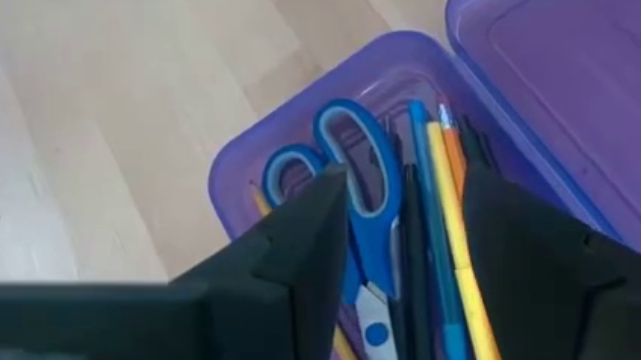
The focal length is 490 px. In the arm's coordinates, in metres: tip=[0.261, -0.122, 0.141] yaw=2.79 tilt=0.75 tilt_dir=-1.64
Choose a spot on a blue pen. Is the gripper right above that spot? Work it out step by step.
Blue pen: at (442, 248)
Spot straight below the gripper: (455, 252)
Offset right in the image ~ -0.006 m
Offset up in the image ~ 0.002 m
Image right, in the arm's axes = (cos(yaw), sin(yaw)) = (cos(2.79), sin(2.79)) = (-0.939, 0.344)
Image up, in the arm's axes = (-sin(yaw), cos(yaw)) = (-0.344, -0.939)
Move = offset right * image right + offset up * image up = -0.006 * (-0.939, 0.344) + 0.002 * (-0.344, -0.939) = (0.005, -0.004) m
New position = tip + move = (0.261, -0.122) + (0.005, -0.004) = (0.266, -0.126) m
Length of the move = sqrt(0.005**2 + (-0.004)**2) = 0.006 m
Lined up (within 0.02 m)? 0.006 < 0.02, so yes
